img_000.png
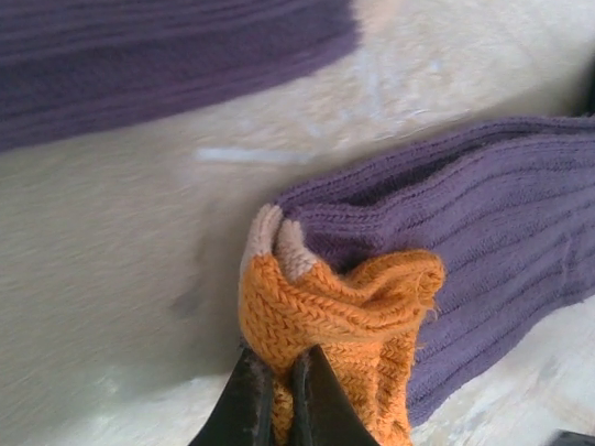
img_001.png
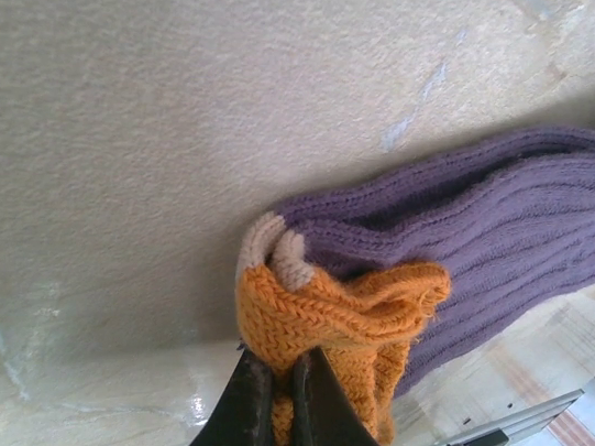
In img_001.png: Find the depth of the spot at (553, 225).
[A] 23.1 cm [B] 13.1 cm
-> [B]
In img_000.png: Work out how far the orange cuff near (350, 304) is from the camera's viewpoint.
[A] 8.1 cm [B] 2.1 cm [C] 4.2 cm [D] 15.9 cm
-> [A]
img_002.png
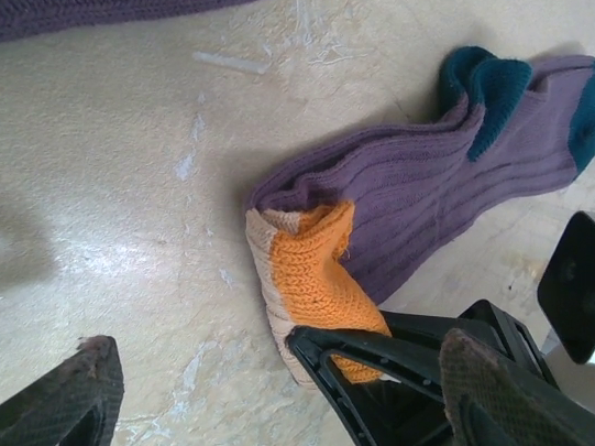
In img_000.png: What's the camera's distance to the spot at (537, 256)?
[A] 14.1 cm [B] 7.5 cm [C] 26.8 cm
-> [A]
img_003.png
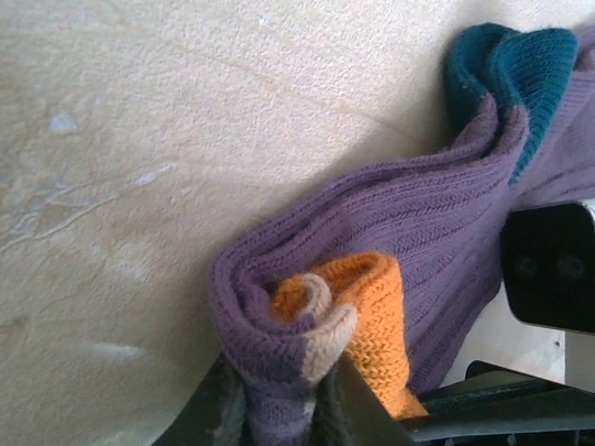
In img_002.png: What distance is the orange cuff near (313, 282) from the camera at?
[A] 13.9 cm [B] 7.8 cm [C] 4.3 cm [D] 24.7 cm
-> [A]
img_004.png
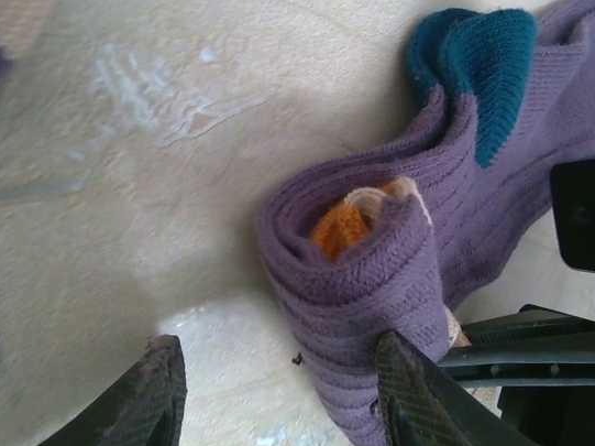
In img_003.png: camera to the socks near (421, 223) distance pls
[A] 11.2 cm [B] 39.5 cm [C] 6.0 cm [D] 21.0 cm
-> [A]
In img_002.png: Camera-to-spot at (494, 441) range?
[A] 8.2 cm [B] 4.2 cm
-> [A]
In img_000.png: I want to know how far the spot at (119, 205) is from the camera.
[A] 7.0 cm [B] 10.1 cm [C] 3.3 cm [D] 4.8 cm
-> [A]
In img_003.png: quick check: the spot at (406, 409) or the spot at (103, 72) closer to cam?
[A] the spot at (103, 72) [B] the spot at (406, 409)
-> [A]
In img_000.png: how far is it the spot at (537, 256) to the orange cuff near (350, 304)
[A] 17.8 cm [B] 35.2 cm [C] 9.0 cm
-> [C]
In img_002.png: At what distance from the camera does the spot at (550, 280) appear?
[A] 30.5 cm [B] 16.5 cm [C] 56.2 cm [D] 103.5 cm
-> [B]
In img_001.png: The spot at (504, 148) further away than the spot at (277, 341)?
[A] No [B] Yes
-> [B]
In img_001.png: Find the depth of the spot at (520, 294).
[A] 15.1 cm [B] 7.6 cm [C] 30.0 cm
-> [A]
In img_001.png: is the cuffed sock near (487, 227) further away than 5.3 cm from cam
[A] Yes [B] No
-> [A]
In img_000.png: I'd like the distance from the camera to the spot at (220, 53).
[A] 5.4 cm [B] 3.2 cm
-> [A]
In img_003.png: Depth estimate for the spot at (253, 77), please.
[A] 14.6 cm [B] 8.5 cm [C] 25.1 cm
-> [B]
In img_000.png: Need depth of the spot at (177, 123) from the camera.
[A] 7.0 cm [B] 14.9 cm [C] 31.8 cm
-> [A]
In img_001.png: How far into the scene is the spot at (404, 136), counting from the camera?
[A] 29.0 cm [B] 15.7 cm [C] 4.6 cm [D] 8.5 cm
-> [D]
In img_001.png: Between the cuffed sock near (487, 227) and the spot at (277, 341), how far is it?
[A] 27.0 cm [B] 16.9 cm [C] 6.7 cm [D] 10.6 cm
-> [C]
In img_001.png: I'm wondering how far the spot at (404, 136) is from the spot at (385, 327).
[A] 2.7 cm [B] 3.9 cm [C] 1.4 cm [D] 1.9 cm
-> [B]
